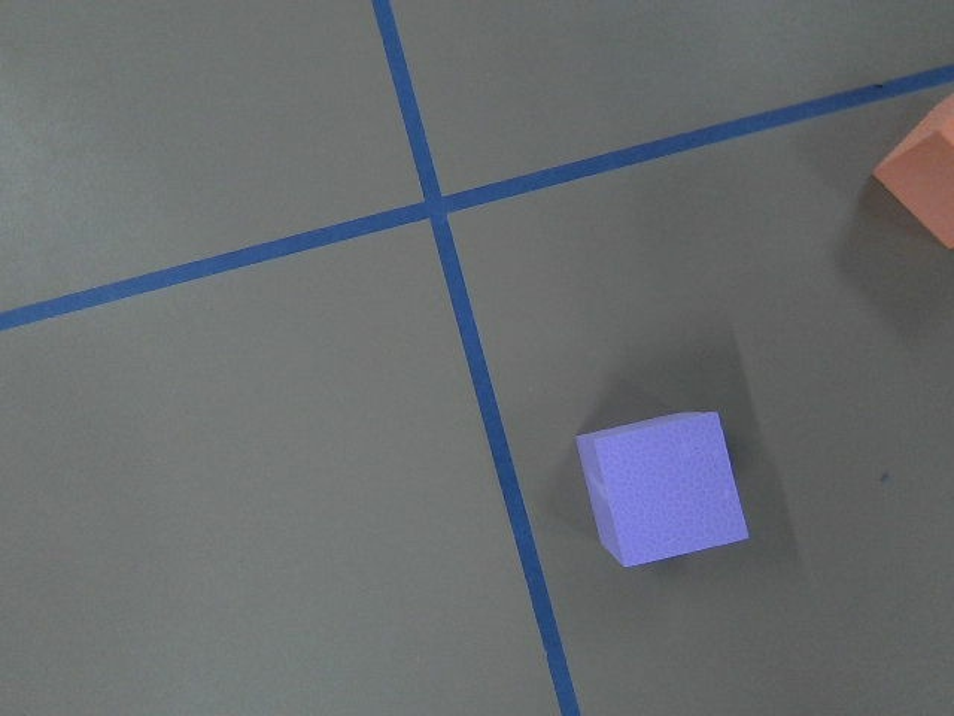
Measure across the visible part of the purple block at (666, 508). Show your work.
Actual size: about 6.4 cm
Edge pixels: (646, 421), (678, 556)
Apparent size = sqrt((678 - 646)^2 + (556 - 421)^2) = 139 px
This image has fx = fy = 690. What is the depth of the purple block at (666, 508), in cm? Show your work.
Depth = focal length * actual size / apparent size = 690 * 6.4 / 139 = 31.8 cm
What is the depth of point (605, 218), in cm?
39.8
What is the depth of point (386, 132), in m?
0.400
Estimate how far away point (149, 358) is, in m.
0.392
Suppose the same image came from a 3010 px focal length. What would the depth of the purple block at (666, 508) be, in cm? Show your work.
Depth = focal length * actual size / apparent size = 3010 * 6.4 / 139 = 138.6 cm
